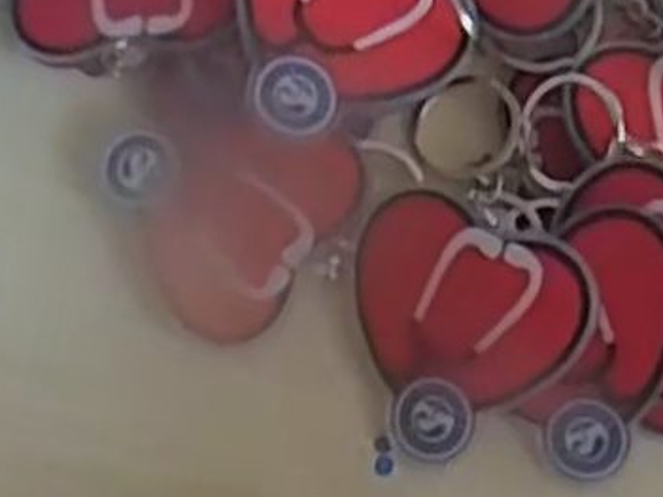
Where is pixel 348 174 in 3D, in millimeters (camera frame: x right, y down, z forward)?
(4, -15, 287)

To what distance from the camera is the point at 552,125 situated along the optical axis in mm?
294

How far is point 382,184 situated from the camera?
0.962ft

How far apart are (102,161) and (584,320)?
4.21 inches

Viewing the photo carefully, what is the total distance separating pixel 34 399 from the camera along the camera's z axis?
0.946 feet

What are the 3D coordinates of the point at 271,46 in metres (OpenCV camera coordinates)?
(-0.012, -0.041, 0.285)

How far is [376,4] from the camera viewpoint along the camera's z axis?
0.293 m

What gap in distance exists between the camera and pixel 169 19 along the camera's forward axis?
0.960 ft

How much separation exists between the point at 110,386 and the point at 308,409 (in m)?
0.041

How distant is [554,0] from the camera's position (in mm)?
296

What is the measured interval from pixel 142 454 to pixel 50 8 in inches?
3.80

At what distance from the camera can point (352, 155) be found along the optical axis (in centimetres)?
28.8

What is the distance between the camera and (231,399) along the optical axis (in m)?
0.285

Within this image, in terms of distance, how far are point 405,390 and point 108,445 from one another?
0.061 meters

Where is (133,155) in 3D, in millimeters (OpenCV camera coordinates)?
(-42, -19, 296)

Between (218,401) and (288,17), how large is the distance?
80 mm

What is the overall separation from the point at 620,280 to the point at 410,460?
0.186ft

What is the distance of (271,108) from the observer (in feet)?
0.931
